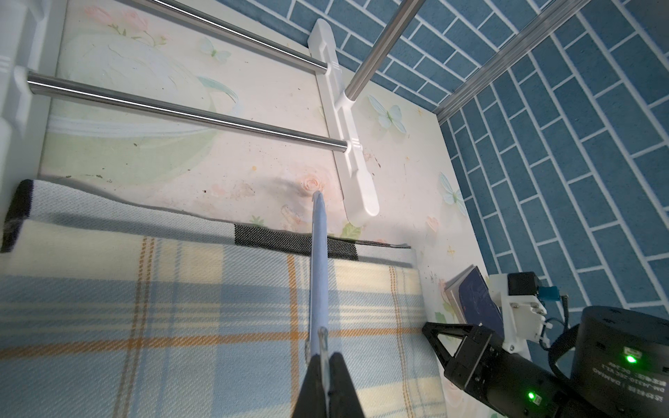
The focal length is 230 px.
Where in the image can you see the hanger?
(320,271)

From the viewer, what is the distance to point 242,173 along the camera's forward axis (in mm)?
308

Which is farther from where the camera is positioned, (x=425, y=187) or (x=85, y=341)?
(x=425, y=187)

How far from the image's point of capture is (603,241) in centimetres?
42.0

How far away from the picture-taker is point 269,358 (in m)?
0.226

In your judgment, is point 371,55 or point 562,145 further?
point 562,145

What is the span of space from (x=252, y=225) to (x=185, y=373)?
0.151 metres

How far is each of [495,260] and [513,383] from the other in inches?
16.81

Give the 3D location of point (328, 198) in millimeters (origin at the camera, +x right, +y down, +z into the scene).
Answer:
(3, -37, 368)

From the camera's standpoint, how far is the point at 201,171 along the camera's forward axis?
28.2cm

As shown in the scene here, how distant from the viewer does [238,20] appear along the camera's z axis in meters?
0.406

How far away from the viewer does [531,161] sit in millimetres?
520

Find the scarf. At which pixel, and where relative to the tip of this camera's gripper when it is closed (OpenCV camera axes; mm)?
[144,308], offset (-151, 15, 98)

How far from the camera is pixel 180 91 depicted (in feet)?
0.993

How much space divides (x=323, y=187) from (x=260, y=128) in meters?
0.122

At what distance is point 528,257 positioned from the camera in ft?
1.676

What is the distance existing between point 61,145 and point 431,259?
0.526 meters

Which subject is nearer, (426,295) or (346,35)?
(426,295)

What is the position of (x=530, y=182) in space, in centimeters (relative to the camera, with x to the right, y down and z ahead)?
(45.2, -8.6, 51.9)
